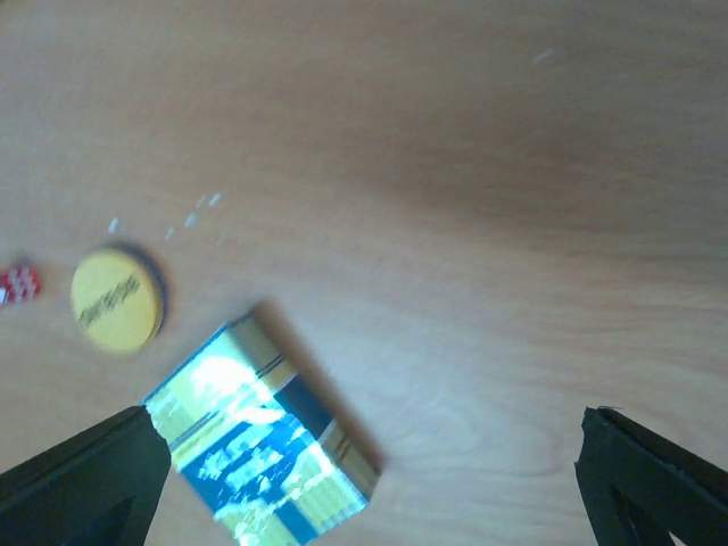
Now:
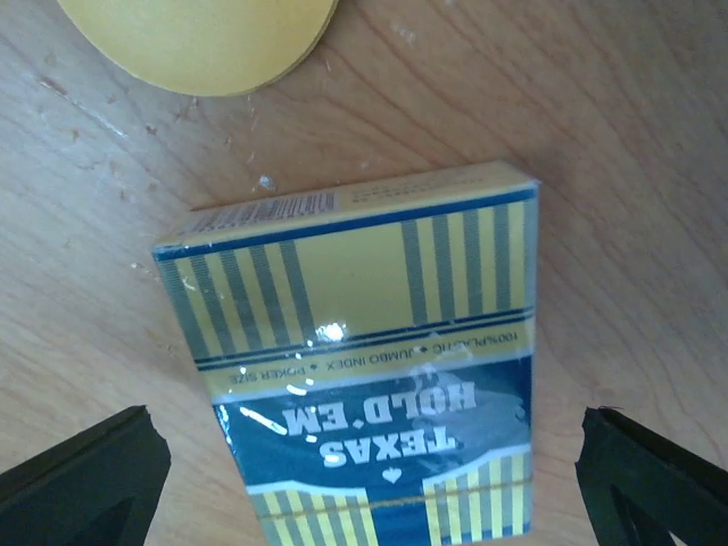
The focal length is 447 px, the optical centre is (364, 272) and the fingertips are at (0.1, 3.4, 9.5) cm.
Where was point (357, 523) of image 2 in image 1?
[274, 523]
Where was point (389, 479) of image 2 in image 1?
[265, 487]
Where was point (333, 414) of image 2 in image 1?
[222, 457]
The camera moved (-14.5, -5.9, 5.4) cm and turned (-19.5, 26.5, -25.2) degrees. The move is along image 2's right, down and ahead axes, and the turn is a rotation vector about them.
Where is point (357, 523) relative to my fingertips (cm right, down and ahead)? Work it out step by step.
In image 1: (274, 523)
Lens distortion: small
Without the rotation = (274, 523) rotated by (19.5, -26.5, 25.2) degrees = (-41, 274)
Disparity in x = -41 - 357 = -398 px
Pixels from centre = -41 - 364 = -405 px
Depth = (focal length * move right - pixels from centre * move ahead) / disparity = (447 * (-14.5) - (-405) * 5.4) / (-398) = (-6481.5 - (-2187)) / (-398) = -4294.5 / (-398) = 10.8 cm
Right of the camera = (x - centre x) * depth / focal length = (357 - 364) * 10.8 / 447 = -0.2 cm
Down from the camera = (y - centre y) * depth / focal length = (523 - 272) * 10.8 / 447 = 6.1 cm
From the fingertips = (right, down, depth) - fingertips = (-0.2, 6.1, 10.8) - (0.1, 3.4, 9.5) = (-0.3, 2.7, 1.3) cm
Between the fingers? no
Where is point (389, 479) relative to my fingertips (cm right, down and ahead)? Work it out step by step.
In image 1: (265, 487)
Lens distortion: small
Without the rotation = (265, 487) rotated by (19.5, -26.5, 25.2) degrees = (-42, 234)
Disparity in x = -42 - 389 = -431 px
Pixels from centre = -42 - 364 = -406 px
Depth = (focal length * move right - pixels from centre * move ahead) / disparity = (447 * (-14.5) - (-406) * 5.4) / (-431) = (-6481.5 - (-2192.4)) / (-431) = -4289.1 / (-431) = 10.0 cm
Right of the camera = (x - centre x) * depth / focal length = (389 - 364) * 10.0 / 447 = 0.6 cm
Down from the camera = (y - centre y) * depth / focal length = (479 - 272) * 10.0 / 447 = 4.6 cm
From the fingertips = (right, down, depth) - fingertips = (0.6, 4.6, 10.0) - (0.1, 3.4, 9.5) = (0.5, 1.2, 0.5) cm
Between the fingers? maybe
